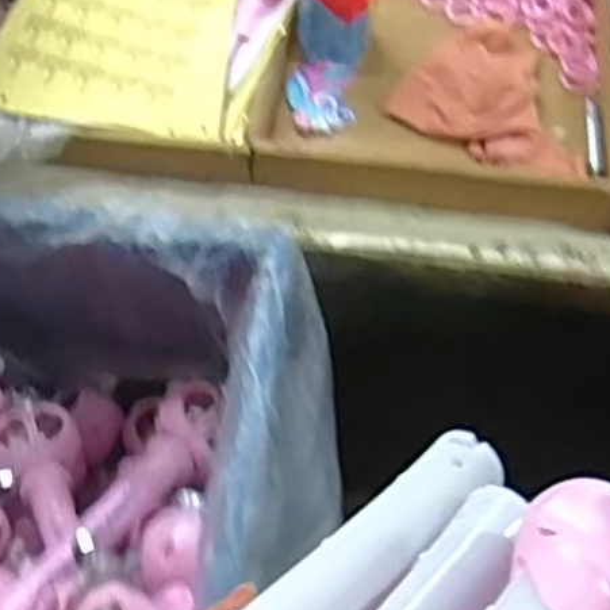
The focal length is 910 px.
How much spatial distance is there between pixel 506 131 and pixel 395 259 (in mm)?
174

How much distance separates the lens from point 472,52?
967mm

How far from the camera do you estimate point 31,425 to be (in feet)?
3.021

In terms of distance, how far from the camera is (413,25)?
0.996 m

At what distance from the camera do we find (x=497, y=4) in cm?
101.8

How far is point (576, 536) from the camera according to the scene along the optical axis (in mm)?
304

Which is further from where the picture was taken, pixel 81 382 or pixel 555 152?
pixel 81 382

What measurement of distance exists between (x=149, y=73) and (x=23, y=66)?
122 mm

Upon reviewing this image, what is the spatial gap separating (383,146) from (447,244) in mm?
122

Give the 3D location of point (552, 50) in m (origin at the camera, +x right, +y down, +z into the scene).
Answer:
(0.265, -0.273, 0.979)

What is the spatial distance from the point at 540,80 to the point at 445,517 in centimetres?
67.9

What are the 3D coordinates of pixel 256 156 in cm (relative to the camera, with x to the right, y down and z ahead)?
(-4.5, -13.8, 83.8)

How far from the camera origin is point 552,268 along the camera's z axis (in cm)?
83.2

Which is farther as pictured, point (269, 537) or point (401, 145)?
point (401, 145)

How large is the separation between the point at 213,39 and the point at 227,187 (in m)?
0.178

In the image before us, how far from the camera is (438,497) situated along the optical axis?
0.379m

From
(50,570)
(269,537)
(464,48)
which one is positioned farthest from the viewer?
(464,48)

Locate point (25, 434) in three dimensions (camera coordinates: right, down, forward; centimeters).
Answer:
(-28.3, 13.1, 91.4)

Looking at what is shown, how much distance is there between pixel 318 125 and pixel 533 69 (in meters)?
0.229

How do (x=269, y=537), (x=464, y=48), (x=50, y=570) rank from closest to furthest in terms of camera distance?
1. (x=269, y=537)
2. (x=50, y=570)
3. (x=464, y=48)

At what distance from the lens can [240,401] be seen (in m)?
0.730

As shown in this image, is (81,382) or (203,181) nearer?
(203,181)

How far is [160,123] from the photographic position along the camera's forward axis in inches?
33.49
